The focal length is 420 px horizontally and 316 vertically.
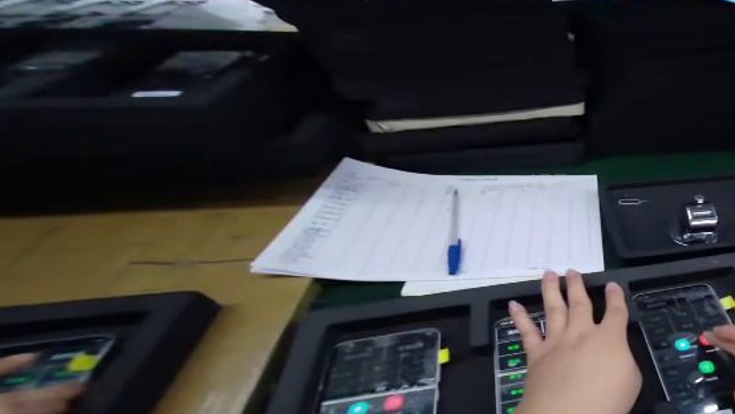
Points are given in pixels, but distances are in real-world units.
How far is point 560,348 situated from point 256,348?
0.803 feet

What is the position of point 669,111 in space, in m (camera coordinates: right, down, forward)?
(0.353, -0.185, 0.494)

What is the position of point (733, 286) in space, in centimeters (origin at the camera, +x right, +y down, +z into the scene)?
(27.5, 9.2, 27.9)

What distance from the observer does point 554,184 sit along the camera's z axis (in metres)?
0.517

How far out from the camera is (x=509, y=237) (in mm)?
454

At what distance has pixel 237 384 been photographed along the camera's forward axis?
406 millimetres

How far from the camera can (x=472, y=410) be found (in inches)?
12.08

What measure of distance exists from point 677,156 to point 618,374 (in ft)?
1.533

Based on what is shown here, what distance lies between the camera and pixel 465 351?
34.5cm

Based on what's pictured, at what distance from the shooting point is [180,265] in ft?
1.805

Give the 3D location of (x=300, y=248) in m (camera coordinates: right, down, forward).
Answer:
(-0.055, 0.052, 0.503)

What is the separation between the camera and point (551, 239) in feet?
1.419

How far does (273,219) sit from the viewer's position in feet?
1.960

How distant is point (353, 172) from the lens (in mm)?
597
